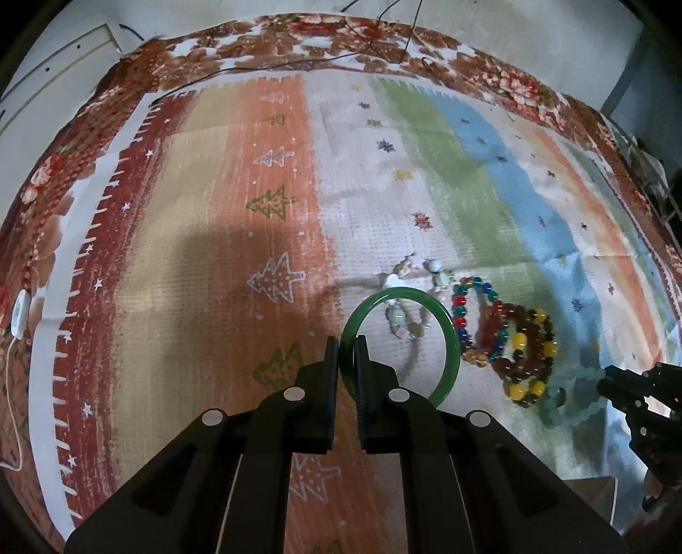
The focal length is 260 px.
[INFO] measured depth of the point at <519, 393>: 161 mm
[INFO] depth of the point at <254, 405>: 142 mm
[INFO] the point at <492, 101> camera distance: 481 mm
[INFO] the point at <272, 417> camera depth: 68 mm
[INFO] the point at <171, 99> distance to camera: 293 mm
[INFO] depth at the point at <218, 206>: 206 mm
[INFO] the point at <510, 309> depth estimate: 196 mm
